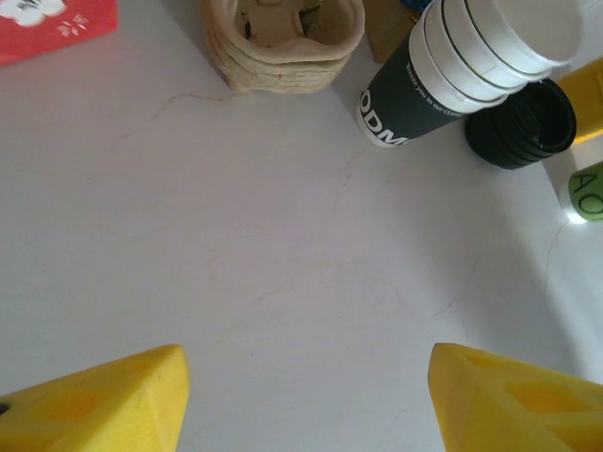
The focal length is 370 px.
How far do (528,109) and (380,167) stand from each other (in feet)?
0.59

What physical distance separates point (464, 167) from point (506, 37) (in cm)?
20.2

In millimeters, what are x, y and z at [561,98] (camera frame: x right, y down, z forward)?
(268, -132, 380)

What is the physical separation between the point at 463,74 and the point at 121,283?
26.2cm

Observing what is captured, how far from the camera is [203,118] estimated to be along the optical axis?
11.37 inches

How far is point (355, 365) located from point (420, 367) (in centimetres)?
6.6

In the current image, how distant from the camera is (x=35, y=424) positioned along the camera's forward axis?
59 mm

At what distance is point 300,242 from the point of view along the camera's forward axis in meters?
0.30

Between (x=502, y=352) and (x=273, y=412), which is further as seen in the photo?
(x=502, y=352)

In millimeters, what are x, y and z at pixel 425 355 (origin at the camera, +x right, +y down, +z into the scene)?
(109, 115, 326)

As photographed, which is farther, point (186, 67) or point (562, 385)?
point (186, 67)

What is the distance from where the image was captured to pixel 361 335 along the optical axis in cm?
30.5

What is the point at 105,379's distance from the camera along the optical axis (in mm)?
73

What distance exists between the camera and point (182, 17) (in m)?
0.30

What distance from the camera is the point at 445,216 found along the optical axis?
1.215 feet

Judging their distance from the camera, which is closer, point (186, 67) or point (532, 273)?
point (186, 67)

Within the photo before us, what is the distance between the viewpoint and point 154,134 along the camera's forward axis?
27.1 centimetres

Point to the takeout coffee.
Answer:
[590,193]
